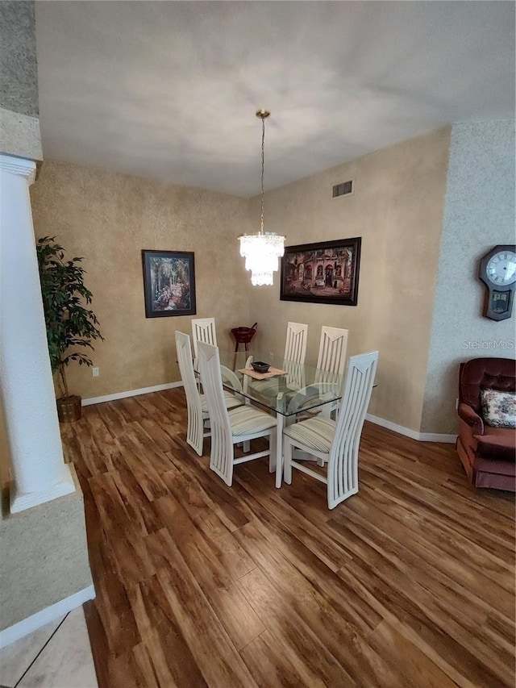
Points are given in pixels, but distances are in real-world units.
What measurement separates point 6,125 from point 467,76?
2614 mm

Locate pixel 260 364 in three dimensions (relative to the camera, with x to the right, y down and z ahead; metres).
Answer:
(0.02, 0.20, 3.00)

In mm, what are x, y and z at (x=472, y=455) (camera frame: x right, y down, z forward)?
(1650, 854, 2344)

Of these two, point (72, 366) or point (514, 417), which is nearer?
point (514, 417)

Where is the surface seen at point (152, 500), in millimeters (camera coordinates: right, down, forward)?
(-768, 1142, 2229)

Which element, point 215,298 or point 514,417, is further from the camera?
point 215,298

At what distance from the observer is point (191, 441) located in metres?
2.93

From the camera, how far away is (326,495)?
230cm

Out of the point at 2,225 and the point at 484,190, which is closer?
the point at 2,225

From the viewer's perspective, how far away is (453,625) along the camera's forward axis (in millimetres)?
1433

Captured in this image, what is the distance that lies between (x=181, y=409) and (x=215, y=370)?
6.27ft

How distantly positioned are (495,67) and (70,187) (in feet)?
13.2

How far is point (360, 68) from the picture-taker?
1.90m

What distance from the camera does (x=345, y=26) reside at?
160cm

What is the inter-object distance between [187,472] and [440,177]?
3.42m

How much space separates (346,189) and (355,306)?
1.34m

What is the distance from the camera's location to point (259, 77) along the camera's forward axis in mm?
2006

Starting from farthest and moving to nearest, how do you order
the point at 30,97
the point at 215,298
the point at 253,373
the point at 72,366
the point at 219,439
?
the point at 215,298, the point at 72,366, the point at 253,373, the point at 219,439, the point at 30,97

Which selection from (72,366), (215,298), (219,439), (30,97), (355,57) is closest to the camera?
(30,97)

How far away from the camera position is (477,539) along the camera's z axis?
1.90 m

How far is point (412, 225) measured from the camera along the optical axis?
117 inches

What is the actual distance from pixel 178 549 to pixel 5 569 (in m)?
0.84

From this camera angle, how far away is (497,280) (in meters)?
2.66
